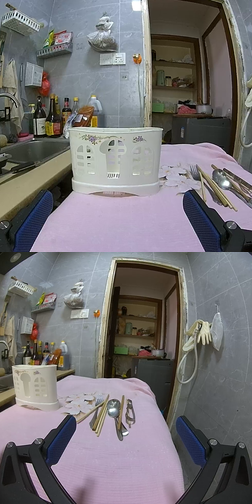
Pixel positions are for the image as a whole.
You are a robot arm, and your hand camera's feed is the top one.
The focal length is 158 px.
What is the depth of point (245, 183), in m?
0.28
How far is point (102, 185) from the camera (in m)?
0.30
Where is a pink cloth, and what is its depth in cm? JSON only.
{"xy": [115, 243], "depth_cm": 17.4}
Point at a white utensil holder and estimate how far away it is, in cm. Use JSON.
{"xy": [115, 163], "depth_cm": 28.6}
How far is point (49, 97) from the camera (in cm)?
104.7
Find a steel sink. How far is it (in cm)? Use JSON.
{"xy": [36, 150], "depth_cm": 82.8}
